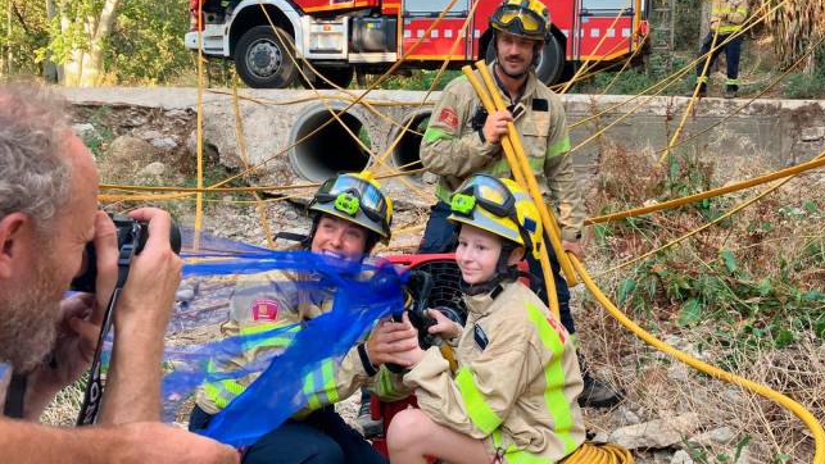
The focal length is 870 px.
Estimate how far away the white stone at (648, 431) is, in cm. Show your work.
Endpoints: (608, 440), (699, 419)
Actual span ≈ 37.2 cm
Span in the image = sqrt((699 - 608)^2 + (440 - 419)^2) = 93 px
Distance from the camera = focal length * actual span / span in the image = 870 * 37.2 / 93 = 348.0 cm
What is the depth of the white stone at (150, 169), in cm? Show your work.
Endpoints: (138, 171), (166, 171)
Actual span ≈ 27.1 cm
Span in the image = 166 - 138 = 28 px
Distance from the camera = focal length * actual span / span in the image = 870 * 27.1 / 28 = 842.0 cm
